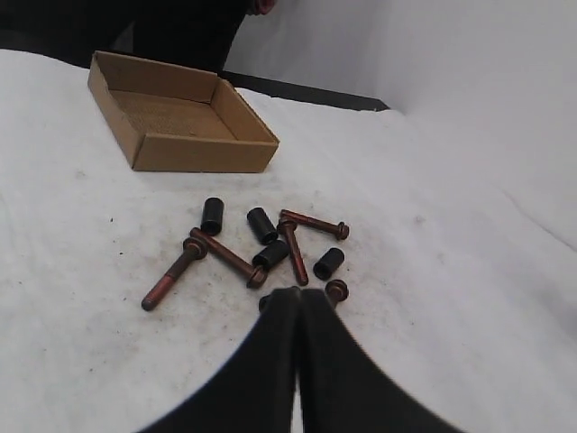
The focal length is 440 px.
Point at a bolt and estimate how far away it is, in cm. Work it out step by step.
Pixel: (336, 290)
Edges: (331, 280), (343, 300)
Span in pixels = √((343 - 331)² + (300 - 280)²) = 23 px
Actual span ≈ 1.9 cm
Distance from the camera = focal length · actual span / span in pixels = 440 · 1.9 / 23 = 36.3 cm
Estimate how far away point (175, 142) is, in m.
0.399
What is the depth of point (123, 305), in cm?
28.3
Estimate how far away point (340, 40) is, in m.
1.090
